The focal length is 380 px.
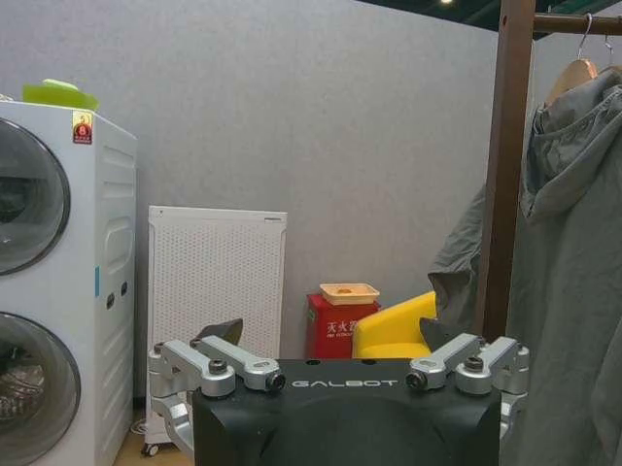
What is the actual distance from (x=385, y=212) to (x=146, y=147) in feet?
4.258

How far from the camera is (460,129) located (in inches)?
89.23

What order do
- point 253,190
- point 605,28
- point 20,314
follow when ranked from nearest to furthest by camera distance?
1. point 605,28
2. point 20,314
3. point 253,190

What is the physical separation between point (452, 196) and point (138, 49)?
6.058ft

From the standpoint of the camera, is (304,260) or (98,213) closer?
(98,213)

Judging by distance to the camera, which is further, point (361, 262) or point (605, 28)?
point (361, 262)

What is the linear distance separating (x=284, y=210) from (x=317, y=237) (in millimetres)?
251

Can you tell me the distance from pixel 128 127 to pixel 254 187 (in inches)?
25.31

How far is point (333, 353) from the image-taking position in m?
1.855

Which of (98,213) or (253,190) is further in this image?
(253,190)

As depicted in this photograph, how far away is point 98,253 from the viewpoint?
4.036 feet

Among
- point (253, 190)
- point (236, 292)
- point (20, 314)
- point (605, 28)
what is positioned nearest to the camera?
point (605, 28)

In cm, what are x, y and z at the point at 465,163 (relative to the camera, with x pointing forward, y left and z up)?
(230.1, -91.9, 45.5)

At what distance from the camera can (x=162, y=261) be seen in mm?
1497

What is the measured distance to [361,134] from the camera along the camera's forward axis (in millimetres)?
2104

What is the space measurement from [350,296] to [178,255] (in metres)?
0.811

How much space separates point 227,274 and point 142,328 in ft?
1.774

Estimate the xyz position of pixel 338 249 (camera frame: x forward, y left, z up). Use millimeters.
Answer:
(2137, -145, -62)

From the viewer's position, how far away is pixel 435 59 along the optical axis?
7.125 ft

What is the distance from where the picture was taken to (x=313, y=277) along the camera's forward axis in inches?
82.84

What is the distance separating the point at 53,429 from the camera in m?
1.194

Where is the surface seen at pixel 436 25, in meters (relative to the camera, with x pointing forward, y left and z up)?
(2.110, -0.690, 1.187)

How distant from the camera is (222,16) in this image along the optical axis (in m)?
1.841
